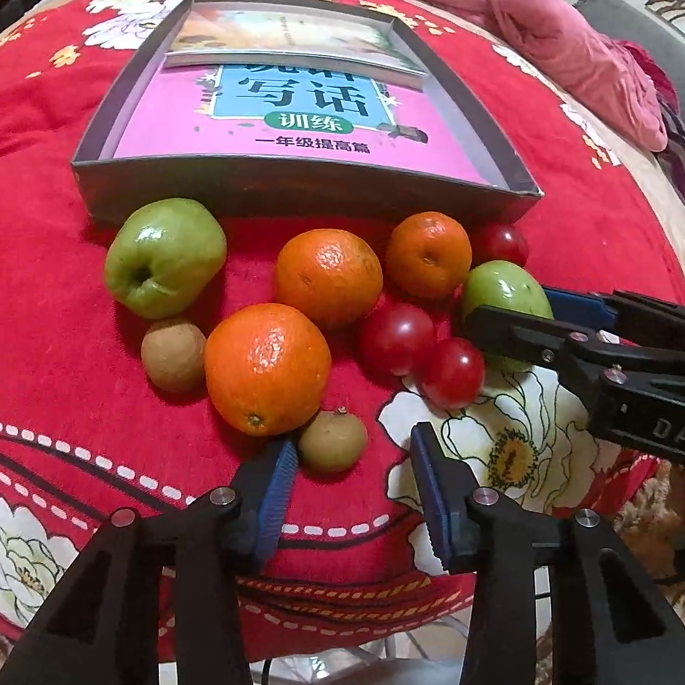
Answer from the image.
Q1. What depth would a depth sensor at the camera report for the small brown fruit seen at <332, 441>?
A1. The depth is 10.7 cm.

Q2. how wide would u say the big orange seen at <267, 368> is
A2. roughly 3.9 cm

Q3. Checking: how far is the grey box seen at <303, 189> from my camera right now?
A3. Approximately 12.7 cm.

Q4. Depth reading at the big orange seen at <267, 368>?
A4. I'd say 9.4 cm.

